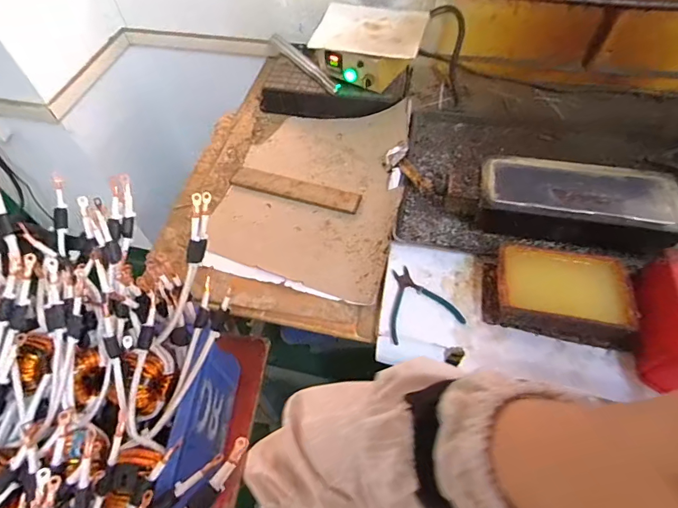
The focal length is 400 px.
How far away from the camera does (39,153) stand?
1.230 metres

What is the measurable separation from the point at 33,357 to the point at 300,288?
1.365 ft

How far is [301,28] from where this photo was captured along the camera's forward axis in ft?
3.743

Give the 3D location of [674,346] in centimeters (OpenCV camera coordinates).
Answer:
(46.0, 12.7, 55.2)

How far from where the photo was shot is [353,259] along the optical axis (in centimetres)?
79.7

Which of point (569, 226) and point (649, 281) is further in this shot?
point (569, 226)

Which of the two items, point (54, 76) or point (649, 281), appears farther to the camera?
point (54, 76)

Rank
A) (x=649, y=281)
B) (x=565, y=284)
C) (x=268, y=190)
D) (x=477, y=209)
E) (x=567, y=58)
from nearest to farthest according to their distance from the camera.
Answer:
(x=649, y=281) → (x=565, y=284) → (x=477, y=209) → (x=268, y=190) → (x=567, y=58)

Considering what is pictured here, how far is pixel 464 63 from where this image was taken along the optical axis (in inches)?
42.64

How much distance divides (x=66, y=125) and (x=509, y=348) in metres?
1.267

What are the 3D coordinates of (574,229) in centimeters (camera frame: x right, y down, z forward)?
(42.8, -4.4, 73.2)

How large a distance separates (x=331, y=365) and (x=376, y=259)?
0.848 metres

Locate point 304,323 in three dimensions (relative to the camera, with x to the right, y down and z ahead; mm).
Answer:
(-64, 128, 740)

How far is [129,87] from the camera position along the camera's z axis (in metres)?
1.438

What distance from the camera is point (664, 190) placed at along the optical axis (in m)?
0.734

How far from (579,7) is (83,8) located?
1.331m

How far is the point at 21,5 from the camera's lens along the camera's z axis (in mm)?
999

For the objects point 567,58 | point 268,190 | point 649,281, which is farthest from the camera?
point 567,58

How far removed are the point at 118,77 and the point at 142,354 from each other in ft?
4.083

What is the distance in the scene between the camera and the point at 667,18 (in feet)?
3.474

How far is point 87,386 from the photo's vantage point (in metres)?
0.581

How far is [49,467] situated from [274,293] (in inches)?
16.09

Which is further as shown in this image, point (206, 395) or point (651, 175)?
point (651, 175)
